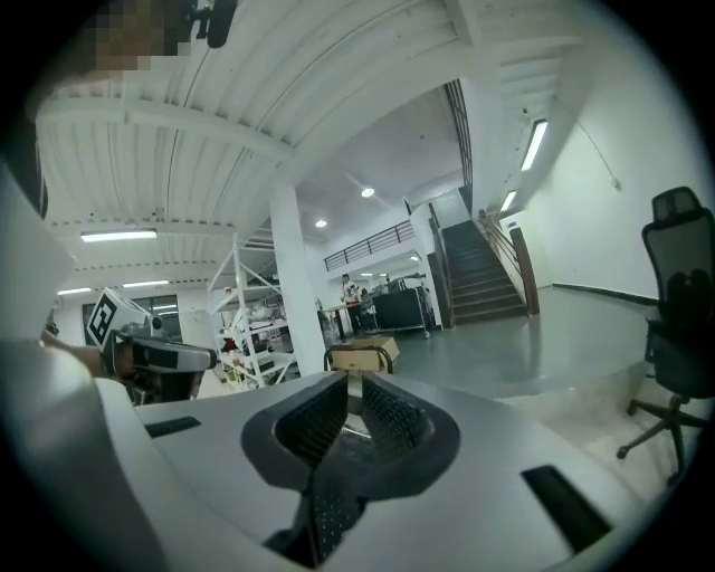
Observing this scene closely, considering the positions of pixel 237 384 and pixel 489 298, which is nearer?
pixel 237 384

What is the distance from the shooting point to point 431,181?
618.8 centimetres

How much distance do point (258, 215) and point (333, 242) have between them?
696.7 centimetres

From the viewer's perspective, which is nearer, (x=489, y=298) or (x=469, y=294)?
(x=489, y=298)

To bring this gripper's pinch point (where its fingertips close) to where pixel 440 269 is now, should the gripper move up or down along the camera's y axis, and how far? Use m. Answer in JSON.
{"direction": "up", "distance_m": 0.383}

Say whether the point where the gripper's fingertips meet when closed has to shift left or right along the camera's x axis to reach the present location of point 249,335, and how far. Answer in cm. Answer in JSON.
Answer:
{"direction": "left", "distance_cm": 92.7}

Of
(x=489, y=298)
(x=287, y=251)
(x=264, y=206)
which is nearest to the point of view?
(x=287, y=251)

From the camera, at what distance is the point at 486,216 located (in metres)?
3.498

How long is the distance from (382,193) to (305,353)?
7365 millimetres

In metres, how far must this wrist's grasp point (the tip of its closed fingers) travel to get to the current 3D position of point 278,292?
1.791

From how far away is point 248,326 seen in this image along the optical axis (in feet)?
4.573

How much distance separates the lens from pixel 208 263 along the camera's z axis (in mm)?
3696

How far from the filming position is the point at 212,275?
14.807ft

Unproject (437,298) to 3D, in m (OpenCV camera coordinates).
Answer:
(1.427, 0.154, 2.627)

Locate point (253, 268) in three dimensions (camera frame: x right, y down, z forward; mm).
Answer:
(-1385, -295, 2159)

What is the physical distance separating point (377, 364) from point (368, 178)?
6.673m

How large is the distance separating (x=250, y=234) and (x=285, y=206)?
132.9cm

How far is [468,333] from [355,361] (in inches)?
64.54

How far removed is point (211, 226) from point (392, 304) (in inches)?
133.55

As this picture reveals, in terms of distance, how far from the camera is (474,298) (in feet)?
8.852

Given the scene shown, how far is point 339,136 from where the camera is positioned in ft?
4.253

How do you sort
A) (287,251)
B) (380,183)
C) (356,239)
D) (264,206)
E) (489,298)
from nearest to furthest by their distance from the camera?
1. (287,251)
2. (264,206)
3. (489,298)
4. (380,183)
5. (356,239)

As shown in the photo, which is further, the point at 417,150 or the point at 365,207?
the point at 365,207

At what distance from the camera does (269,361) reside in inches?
60.99

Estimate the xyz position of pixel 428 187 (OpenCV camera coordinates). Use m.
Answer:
(3.444, -4.616, 6.504)

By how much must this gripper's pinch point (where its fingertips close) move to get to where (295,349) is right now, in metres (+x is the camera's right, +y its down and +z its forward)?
(-0.584, 0.572, 1.561)

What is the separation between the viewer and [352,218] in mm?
8011
